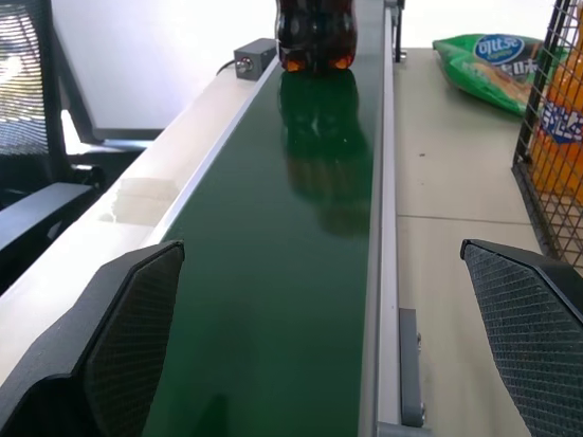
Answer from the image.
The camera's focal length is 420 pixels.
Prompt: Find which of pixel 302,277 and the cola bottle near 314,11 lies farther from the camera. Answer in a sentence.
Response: Of pixel 302,277 and the cola bottle near 314,11, the one with the larger depth is the cola bottle near 314,11.

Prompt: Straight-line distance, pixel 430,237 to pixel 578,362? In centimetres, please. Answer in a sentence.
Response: The segment joining pixel 430,237 and pixel 578,362 has a length of 19.9 cm.

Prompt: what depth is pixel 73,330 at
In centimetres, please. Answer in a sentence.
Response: Measured from the camera, pixel 73,330 is 6.2 cm away.

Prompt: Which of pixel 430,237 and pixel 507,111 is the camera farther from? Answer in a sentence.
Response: Of pixel 430,237 and pixel 507,111, the one with the larger depth is pixel 507,111.

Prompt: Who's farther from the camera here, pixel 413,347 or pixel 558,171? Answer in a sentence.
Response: In this photo, of pixel 413,347 and pixel 558,171, the more distant one is pixel 558,171.

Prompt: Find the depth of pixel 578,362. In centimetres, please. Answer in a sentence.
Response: The distance from the camera to pixel 578,362 is 6.3 cm.

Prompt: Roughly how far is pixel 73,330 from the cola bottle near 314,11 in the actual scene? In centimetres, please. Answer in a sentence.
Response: The 3D distance between pixel 73,330 and the cola bottle near 314,11 comes to 27.0 cm.

